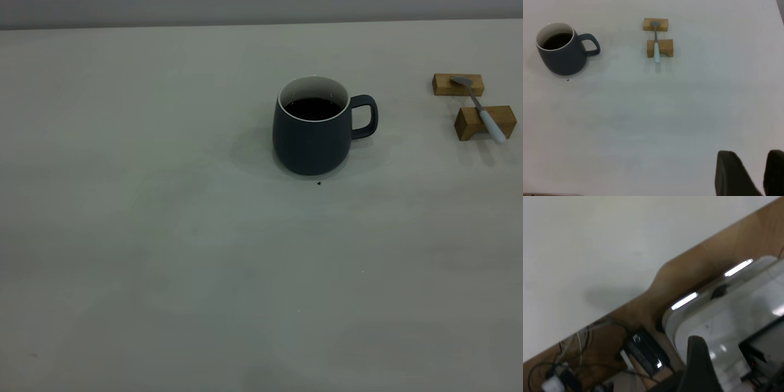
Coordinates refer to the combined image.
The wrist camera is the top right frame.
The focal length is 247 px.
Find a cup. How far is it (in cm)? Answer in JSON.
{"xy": [561, 57], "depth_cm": 52.5}
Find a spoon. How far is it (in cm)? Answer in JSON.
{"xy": [656, 45], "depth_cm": 57.5}
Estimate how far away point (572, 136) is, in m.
0.510
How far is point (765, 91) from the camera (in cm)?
56.0
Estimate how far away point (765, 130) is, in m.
0.517
